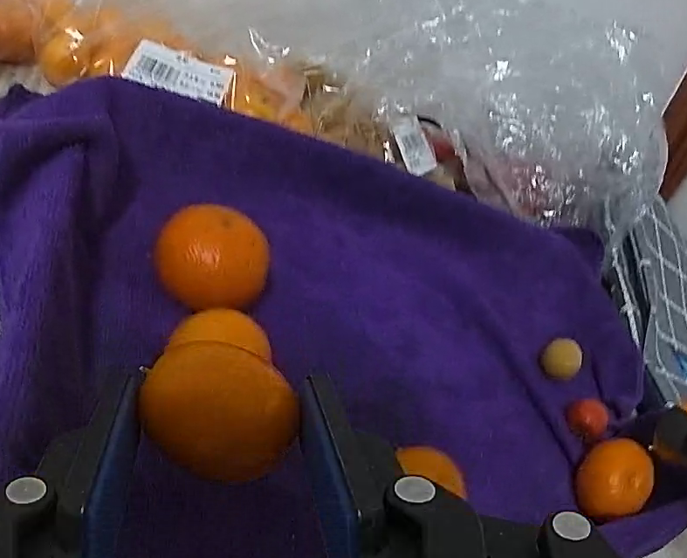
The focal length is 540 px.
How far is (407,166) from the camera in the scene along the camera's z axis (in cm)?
32.8

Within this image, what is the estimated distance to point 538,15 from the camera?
0.32 m

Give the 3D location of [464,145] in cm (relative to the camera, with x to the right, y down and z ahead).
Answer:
(8.5, -8.9, 35.4)

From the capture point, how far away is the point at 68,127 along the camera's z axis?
0.16 m

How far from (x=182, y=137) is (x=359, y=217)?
0.10m

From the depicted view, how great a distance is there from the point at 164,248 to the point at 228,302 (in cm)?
2.9

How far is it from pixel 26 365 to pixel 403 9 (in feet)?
1.12

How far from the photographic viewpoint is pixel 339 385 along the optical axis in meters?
0.20

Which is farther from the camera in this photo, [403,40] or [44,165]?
[403,40]

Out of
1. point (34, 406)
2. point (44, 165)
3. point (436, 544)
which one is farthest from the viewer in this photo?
point (44, 165)

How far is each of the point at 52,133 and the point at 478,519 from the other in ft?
0.55

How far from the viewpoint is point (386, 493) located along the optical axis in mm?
83

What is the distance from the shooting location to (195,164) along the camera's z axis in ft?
0.78

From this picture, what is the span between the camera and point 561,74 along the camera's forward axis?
349 millimetres

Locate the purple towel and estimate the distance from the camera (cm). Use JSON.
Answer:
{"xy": [402, 275], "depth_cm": 28.0}

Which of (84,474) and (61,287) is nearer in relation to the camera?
(84,474)

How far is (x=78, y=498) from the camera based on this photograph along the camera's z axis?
71mm

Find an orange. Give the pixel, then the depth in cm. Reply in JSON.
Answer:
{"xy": [219, 410], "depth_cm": 11.1}

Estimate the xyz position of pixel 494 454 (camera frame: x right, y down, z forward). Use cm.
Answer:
(6.9, 7.6, 22.1)
